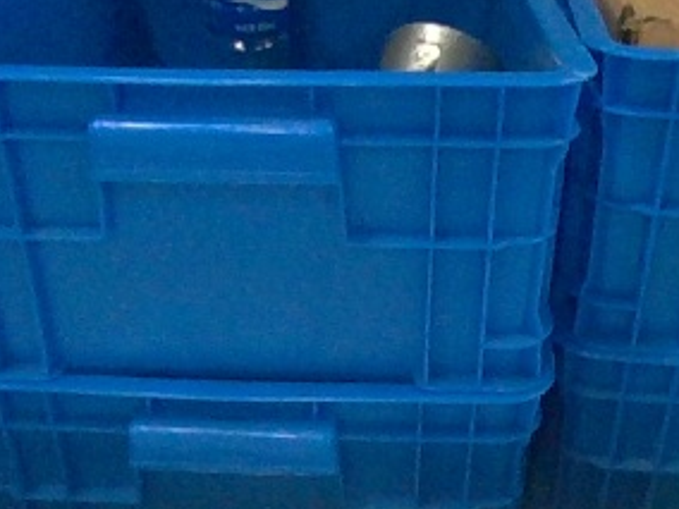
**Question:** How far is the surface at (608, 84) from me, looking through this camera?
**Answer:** Approximately 43.3 centimeters.

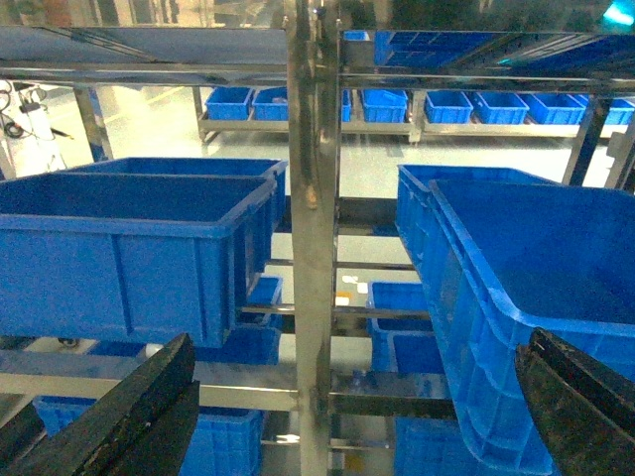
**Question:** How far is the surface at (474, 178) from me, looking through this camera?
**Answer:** Approximately 110.8 centimeters.

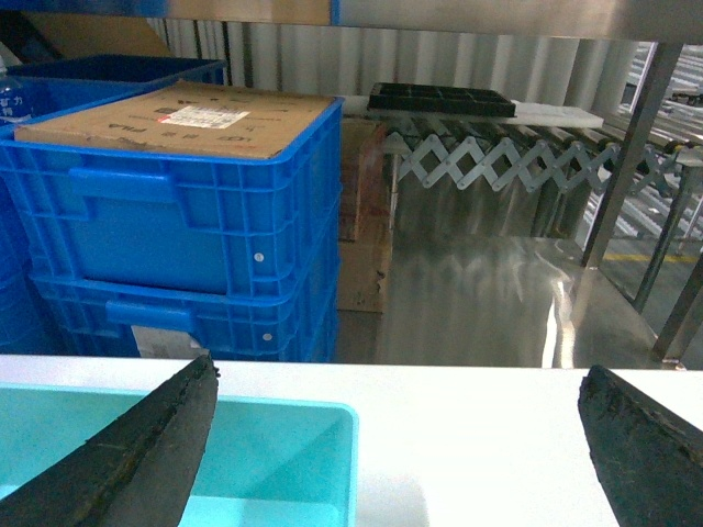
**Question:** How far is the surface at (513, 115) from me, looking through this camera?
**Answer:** Approximately 136.4 centimeters.

